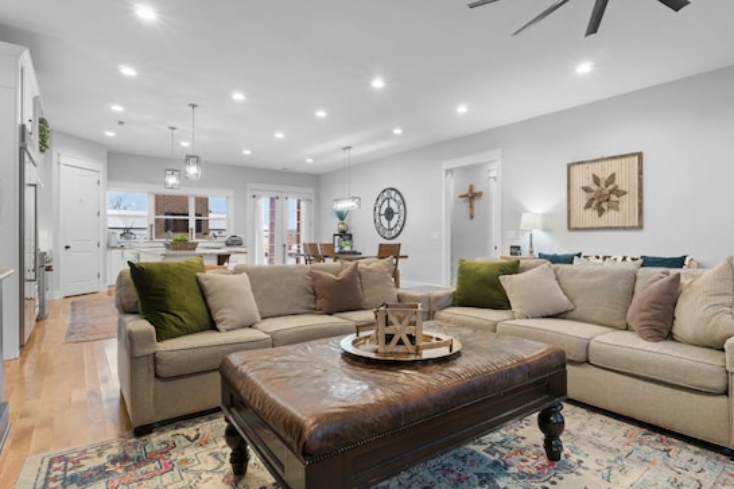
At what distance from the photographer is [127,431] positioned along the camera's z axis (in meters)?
2.29

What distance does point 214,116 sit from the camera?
583 cm

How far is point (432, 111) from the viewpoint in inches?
217

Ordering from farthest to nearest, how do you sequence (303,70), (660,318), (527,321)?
(303,70)
(527,321)
(660,318)

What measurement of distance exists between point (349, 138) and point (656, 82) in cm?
442

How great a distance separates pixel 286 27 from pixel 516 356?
10.1 feet

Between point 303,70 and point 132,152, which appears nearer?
point 303,70

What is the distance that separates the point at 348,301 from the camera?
3.29 m

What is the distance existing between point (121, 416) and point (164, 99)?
4.00 m

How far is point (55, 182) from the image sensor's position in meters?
6.69

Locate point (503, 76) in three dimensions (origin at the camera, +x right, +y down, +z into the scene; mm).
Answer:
(1465, -1809, 4292)

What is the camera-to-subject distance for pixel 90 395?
2807 millimetres

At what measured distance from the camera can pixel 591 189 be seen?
508 centimetres

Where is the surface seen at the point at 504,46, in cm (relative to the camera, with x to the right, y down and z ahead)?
(125, -180, 364)

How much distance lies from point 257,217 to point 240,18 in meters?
7.09

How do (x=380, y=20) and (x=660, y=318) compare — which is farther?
(x=380, y=20)

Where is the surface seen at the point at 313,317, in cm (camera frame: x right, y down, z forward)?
(-40, 55, 309)

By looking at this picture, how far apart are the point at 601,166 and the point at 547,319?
307cm

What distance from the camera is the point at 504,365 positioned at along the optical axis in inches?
66.2

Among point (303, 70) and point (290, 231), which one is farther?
point (290, 231)

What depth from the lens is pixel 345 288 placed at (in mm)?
3294

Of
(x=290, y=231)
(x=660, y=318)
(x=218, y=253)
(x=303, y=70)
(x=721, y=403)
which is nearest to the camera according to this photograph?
(x=721, y=403)

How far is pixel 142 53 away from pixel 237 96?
1.26 m
